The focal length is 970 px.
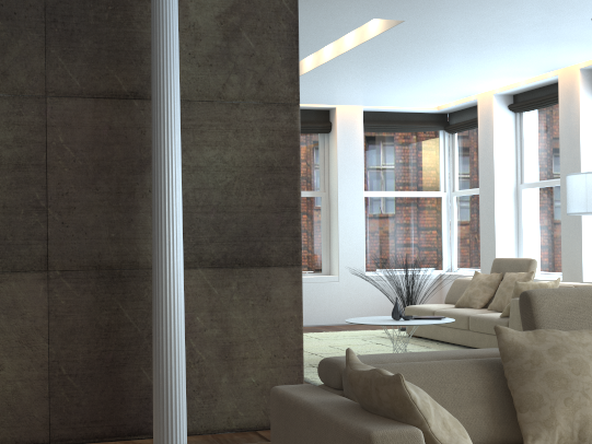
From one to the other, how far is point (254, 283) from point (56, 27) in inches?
75.0

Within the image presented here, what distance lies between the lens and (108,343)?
5.63 m

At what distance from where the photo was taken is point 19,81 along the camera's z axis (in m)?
5.50

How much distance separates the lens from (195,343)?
5790 millimetres

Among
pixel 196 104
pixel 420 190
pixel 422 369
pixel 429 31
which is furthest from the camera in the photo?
pixel 420 190

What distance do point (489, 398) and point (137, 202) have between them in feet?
9.11

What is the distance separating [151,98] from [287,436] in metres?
2.79

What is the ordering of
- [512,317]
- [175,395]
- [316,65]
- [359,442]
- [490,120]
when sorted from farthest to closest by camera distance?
1. [490,120]
2. [316,65]
3. [512,317]
4. [175,395]
5. [359,442]

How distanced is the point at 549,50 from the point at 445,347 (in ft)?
10.5

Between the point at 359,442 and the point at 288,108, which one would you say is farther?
the point at 288,108

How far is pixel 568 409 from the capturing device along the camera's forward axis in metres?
3.50

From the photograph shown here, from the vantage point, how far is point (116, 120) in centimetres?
567

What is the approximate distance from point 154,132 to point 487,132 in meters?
7.82

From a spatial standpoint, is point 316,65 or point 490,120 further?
point 490,120

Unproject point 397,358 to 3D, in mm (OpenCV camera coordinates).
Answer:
(390, 523, 3726)

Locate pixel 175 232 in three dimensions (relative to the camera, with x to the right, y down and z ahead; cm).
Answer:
(-68, 6, 547)

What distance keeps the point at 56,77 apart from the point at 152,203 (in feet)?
3.05

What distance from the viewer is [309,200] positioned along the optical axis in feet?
44.6

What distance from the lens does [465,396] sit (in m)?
3.58

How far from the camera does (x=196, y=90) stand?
583 cm

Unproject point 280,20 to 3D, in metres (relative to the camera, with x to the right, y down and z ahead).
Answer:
(-0.10, -1.25, 6.01)

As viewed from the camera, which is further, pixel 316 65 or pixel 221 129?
pixel 316 65

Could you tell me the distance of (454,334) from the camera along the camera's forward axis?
33.9 feet
